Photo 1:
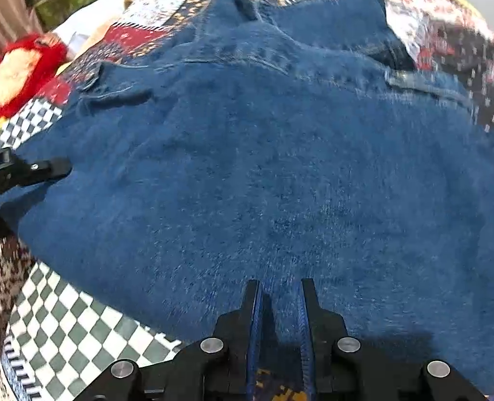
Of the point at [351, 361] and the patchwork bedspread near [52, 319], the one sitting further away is the patchwork bedspread near [52, 319].
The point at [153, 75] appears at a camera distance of 21 centimetres.
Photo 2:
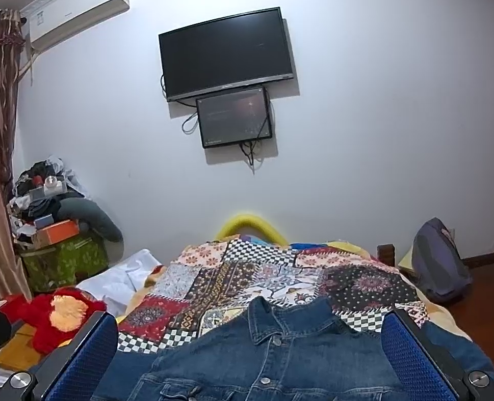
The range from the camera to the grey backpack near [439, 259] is 146 centimetres.
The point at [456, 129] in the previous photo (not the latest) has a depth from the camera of 16 centimetres.
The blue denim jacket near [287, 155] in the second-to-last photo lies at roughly 16 centimetres from the camera.
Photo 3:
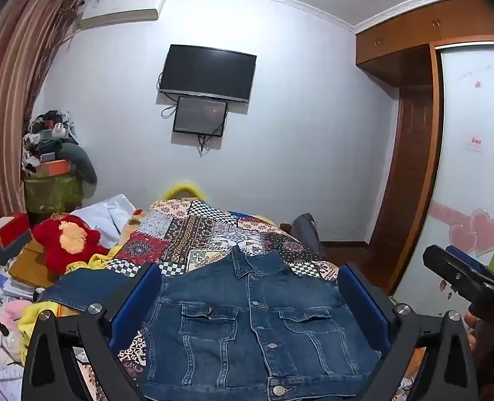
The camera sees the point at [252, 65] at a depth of 148 centimetres.
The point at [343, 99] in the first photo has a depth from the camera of 18 centimetres.
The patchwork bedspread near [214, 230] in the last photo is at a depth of 89 centimetres.
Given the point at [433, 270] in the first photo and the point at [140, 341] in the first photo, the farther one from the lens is the point at [140, 341] in the first photo.
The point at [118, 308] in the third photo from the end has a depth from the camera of 15 centimetres.
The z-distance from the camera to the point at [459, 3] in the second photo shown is 135 centimetres.
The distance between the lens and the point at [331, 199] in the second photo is 174 centimetres.
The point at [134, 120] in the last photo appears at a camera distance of 147 centimetres.
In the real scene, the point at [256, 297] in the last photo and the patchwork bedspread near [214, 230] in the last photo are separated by 43 centimetres, point to point.
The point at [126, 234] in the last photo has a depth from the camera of 71 centimetres.
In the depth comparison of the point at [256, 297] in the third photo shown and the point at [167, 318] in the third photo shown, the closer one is the point at [167, 318] in the third photo shown.
